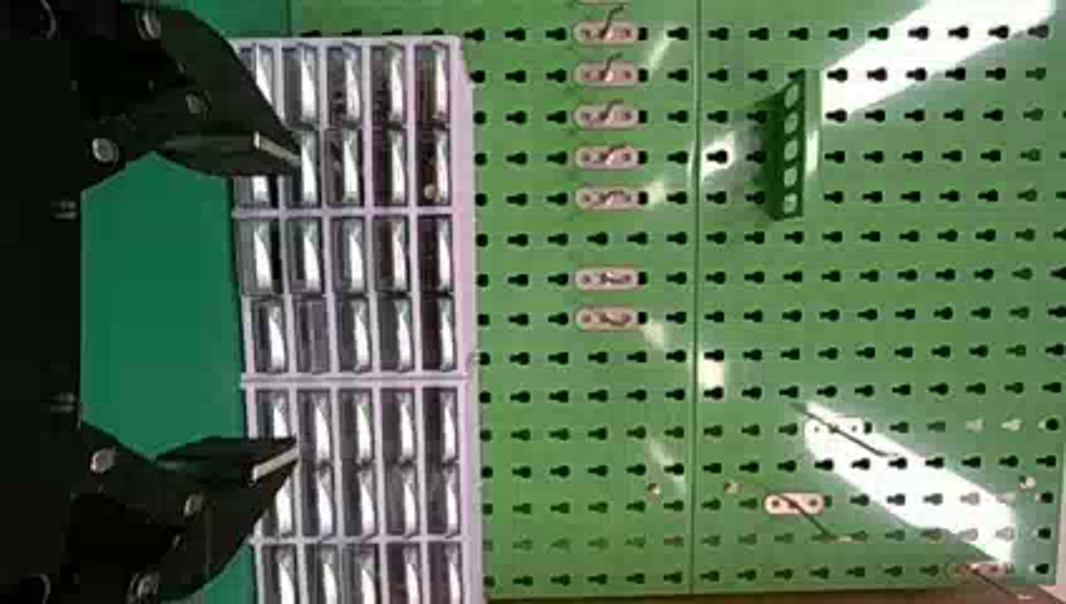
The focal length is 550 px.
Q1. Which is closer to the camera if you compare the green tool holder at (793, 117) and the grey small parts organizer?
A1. the grey small parts organizer

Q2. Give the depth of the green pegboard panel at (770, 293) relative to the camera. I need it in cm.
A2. 79.1cm

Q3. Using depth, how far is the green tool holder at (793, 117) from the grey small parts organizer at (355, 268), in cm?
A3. 59.7cm

